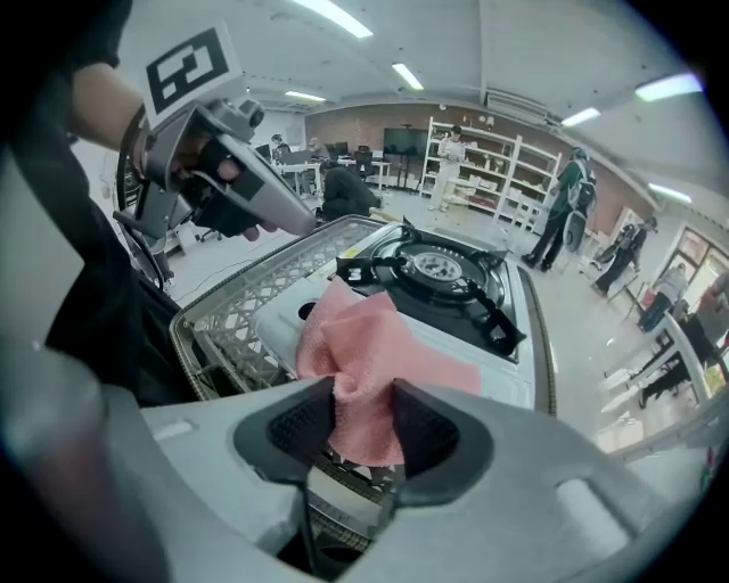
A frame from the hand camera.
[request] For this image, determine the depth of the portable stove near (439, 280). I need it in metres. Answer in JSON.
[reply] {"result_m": 0.195}
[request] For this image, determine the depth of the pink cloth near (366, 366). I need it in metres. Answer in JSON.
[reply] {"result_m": 0.093}
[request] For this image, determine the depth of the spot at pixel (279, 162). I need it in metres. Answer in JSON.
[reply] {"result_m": 2.781}
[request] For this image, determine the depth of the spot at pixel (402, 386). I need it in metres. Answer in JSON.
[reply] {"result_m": 0.082}
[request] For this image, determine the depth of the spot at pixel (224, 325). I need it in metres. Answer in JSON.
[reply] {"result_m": 0.236}
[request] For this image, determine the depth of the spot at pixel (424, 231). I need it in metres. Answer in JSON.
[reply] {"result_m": 0.305}
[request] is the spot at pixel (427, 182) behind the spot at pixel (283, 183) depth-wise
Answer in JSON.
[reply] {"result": true}
